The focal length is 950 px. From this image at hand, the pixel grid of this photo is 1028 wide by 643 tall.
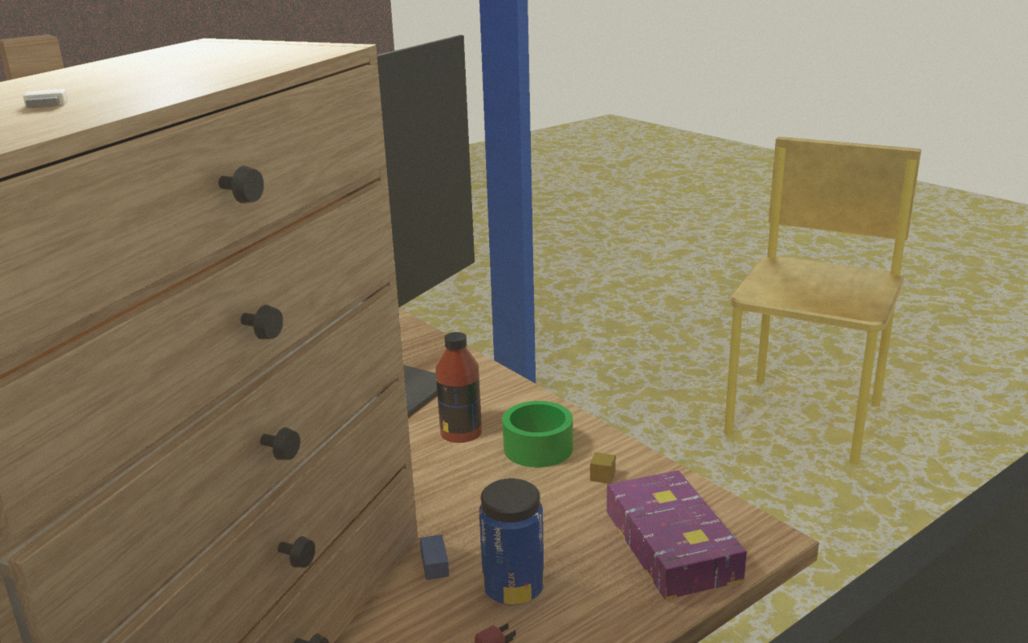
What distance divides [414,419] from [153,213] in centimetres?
77.7

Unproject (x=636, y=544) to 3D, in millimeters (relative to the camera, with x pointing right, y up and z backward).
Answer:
(139, -253, -1076)

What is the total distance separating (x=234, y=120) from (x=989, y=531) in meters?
0.594

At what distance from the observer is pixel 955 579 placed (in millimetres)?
592

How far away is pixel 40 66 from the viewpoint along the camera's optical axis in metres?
2.183

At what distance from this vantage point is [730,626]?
219.7 centimetres

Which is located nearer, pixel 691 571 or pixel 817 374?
pixel 691 571

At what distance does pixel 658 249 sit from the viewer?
449.3cm

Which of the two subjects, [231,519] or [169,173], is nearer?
[169,173]

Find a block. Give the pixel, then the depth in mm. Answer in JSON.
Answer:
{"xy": [602, 468], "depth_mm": 1211}

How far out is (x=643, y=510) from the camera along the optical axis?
1.094 m

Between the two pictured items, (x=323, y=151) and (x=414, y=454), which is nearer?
(x=323, y=151)

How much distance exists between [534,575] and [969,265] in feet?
12.474

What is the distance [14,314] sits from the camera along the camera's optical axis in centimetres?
55.1

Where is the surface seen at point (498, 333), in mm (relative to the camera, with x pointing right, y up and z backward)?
(-50, -40, -3006)

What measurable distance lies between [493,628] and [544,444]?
1.124 ft

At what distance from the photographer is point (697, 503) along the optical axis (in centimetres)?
110.4

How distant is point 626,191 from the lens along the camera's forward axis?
5.364 m
